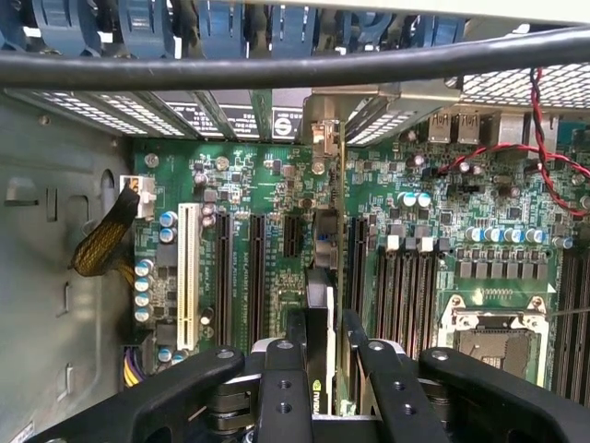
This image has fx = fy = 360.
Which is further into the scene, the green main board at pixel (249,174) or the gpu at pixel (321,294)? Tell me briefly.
Looks like the green main board.

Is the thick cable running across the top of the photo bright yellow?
No, the thick cable across the top is black.

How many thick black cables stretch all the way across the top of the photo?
Just one

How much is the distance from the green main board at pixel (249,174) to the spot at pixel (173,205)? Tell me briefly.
Roughly 5.0cm.

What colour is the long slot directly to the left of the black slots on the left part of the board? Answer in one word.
White

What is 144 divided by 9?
It's 16

